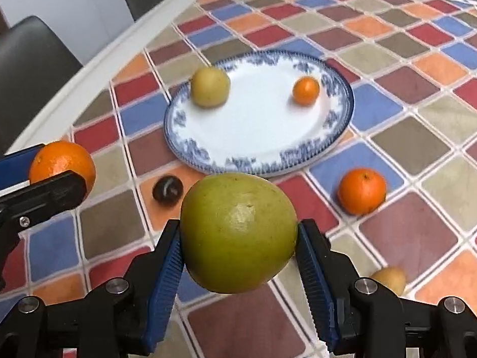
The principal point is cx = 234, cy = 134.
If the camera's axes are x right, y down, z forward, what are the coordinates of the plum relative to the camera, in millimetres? (-66, 41, 274)
